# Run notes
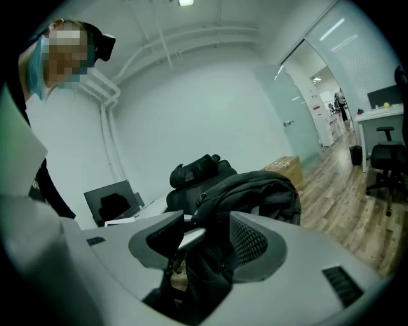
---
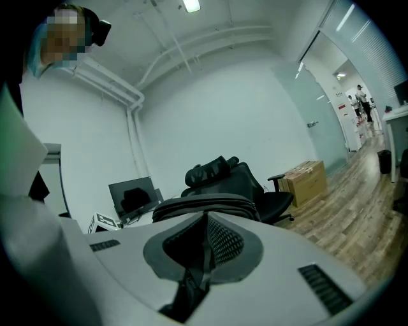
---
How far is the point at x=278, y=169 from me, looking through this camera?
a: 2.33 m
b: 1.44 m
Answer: b
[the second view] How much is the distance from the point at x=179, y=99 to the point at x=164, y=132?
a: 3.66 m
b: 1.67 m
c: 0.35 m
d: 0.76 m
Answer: d
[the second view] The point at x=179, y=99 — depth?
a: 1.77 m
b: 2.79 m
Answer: a
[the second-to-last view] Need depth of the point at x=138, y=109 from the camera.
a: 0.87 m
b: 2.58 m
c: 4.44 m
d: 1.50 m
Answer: d
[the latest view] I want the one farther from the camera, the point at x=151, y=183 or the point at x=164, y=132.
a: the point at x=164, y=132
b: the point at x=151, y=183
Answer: a
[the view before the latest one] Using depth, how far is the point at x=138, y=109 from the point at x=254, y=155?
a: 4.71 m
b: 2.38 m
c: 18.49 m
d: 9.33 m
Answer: b
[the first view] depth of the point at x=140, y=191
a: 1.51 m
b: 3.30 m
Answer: a
